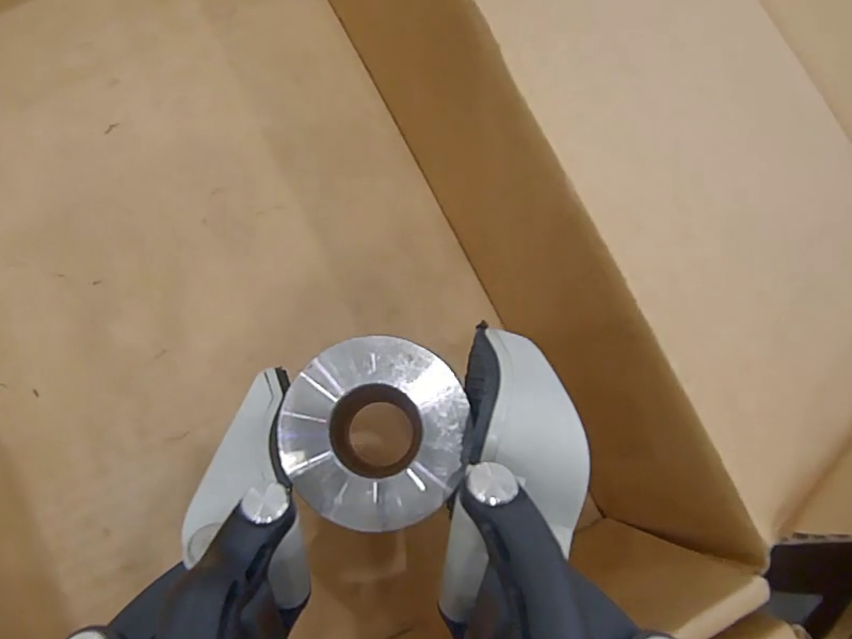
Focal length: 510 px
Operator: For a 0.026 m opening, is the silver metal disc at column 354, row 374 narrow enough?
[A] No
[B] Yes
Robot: A
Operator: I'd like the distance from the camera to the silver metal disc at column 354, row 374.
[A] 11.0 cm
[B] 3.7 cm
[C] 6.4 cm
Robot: A
